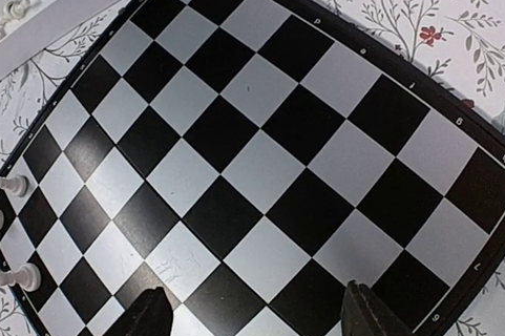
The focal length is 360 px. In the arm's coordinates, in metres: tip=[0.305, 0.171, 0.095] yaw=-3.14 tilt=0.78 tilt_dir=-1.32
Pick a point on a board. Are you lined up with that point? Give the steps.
Board: pixel (237, 154)
Where the gripper would land if it went straight down: (289, 275)
Gap right in the picture ≈ -0.025 m
Gap up in the picture ≈ 0.061 m
Picture right, in the arm's axes = (cos(yaw), sin(yaw)) = (cos(-3.14), sin(-3.14)) = (-1.000, -0.002)
Picture up, in the arm's axes = (-sin(yaw), cos(yaw)) = (0.002, -1.000)
Move = gap right × picture right + gap up × picture up = -0.025 × (-1.000, -0.002) + 0.061 × (0.002, -1.000) = (0.025, -0.061) m
Goal = tip + move = (0.305, 0.171) + (0.025, -0.061) = (0.330, 0.110) m
Length of the move = √(0.025² + (-0.061)²) = 0.066 m
Lined up (within 0.02 m)? 0.066 ≥ 0.02, so no
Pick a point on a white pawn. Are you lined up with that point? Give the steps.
White pawn: pixel (15, 186)
Where the gripper would land if it went straight down: (289, 275)
Gap right in the picture ≈ -0.187 m
Gap up in the picture ≈ 0.045 m
Picture right, in the arm's axes = (cos(yaw), sin(yaw)) = (cos(-3.14), sin(-3.14)) = (-1.000, -0.002)
Picture up, in the arm's axes = (-sin(yaw), cos(yaw)) = (0.002, -1.000)
Move = gap right × picture right + gap up × picture up = -0.187 × (-1.000, -0.002) + 0.045 × (0.002, -1.000) = (0.187, -0.045) m
Goal = tip + move = (0.305, 0.171) + (0.187, -0.045) = (0.492, 0.126) m
Length of the move = √(0.187² + (-0.045)²) = 0.192 m
Lined up (within 0.02 m)? 0.192 ≥ 0.02, so no
